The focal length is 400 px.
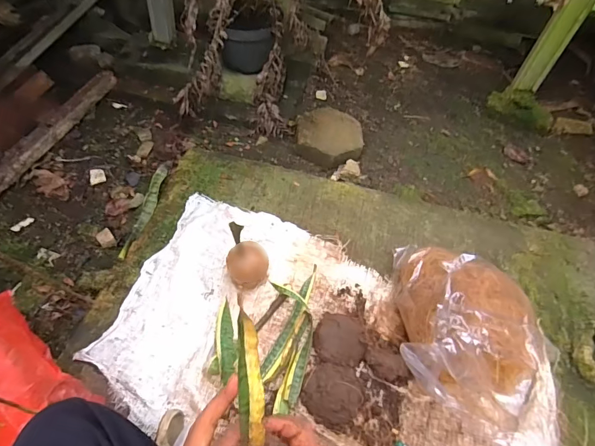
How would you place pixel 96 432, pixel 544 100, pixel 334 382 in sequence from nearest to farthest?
1. pixel 96 432
2. pixel 334 382
3. pixel 544 100

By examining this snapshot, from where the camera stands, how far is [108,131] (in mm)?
1200

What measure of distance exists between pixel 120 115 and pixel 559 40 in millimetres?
1343

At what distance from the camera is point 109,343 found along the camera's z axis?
0.758 m

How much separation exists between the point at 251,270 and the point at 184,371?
242 mm

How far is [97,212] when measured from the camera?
98.3cm

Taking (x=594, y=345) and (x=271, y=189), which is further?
(x=271, y=189)

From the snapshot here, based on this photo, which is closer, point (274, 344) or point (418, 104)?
point (274, 344)

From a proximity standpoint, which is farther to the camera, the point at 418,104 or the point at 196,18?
the point at 418,104

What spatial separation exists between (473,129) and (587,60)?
2.171 ft

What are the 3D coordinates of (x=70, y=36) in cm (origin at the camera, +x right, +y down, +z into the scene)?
(-86.5, -71.1, 145.9)

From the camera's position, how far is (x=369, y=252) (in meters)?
0.981

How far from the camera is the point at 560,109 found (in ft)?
4.879

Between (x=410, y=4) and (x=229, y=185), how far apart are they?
1.257 meters

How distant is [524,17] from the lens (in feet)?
6.125

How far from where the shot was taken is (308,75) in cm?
144.8

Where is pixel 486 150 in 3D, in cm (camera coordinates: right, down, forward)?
(59.3, -23.1, 131.9)

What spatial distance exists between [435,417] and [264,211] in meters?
0.577

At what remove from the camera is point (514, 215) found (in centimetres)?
114.1

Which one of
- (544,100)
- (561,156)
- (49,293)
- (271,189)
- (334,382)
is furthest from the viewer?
(544,100)

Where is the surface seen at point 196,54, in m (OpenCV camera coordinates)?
(-0.307, -0.509, 1.191)

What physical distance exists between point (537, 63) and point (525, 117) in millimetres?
162

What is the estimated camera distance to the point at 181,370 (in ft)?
2.434
